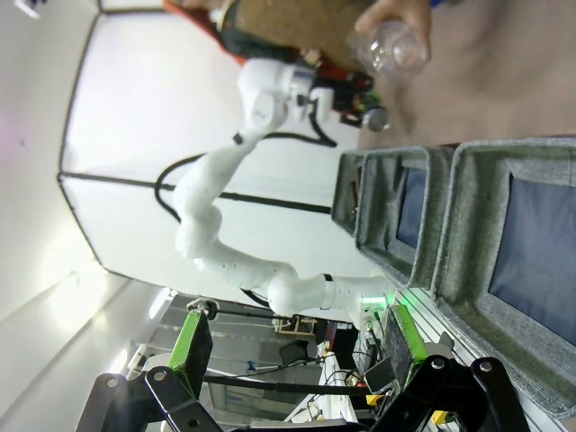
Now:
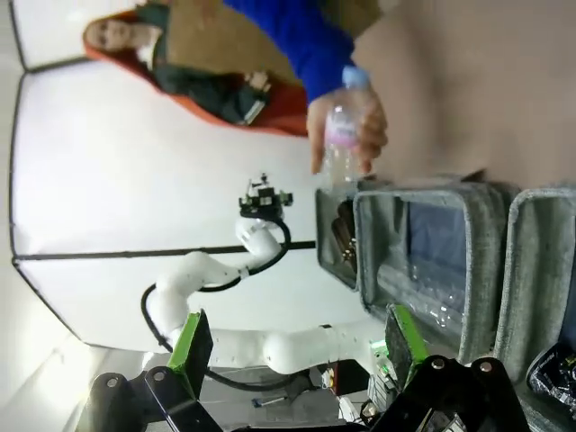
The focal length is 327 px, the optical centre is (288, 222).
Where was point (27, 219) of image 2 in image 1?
[80, 141]
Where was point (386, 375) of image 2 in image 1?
[369, 331]
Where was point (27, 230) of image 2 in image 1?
[77, 151]
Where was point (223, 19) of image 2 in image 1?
out of view
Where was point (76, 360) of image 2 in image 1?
[92, 284]
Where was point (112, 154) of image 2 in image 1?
[170, 97]
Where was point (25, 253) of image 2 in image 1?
[71, 171]
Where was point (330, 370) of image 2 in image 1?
[327, 342]
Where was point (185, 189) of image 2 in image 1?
[230, 139]
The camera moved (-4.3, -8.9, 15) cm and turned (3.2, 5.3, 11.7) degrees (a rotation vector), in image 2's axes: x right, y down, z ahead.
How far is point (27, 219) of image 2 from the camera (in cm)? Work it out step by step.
Match in image 1: (80, 141)
Lens distortion: too large to triangulate
Estimated depth ≈ 117.8 cm
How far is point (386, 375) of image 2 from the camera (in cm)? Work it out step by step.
Match in image 1: (369, 331)
Lens distortion: too large to triangulate
Estimated depth ≈ 85.7 cm
